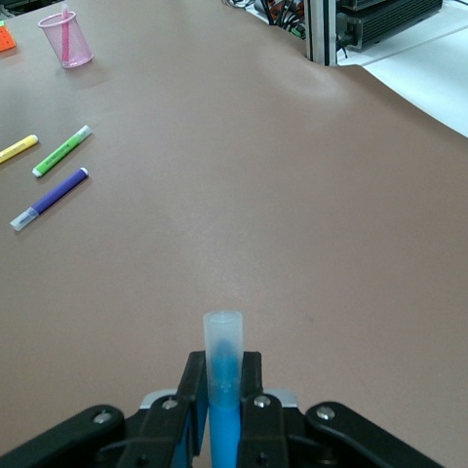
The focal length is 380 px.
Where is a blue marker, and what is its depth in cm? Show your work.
Pixel: (79, 175)
Edge pixels: (13, 227), (86, 170)
Size in the image = √((86 - 13)² + (227 - 170)²) = 93 px
Actual size ≈ 12.9 cm
Distance = focal length × actual size / size in the image = 380 × 12.9 / 93 = 52.7 cm
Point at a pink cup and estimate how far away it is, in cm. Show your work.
Pixel: (62, 31)
Edge pixels: (52, 45), (82, 33)
Size in the image = √((82 - 52)² + (45 - 33)²) = 32 px
Actual size ≈ 7.8 cm
Distance = focal length × actual size / size in the image = 380 × 7.8 / 32 = 92.6 cm
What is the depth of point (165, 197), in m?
0.511
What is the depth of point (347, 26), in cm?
72.1
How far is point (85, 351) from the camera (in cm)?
36.9
